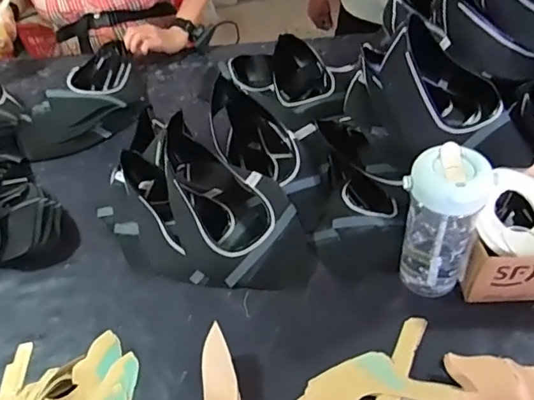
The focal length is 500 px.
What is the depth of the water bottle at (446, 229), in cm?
63.6
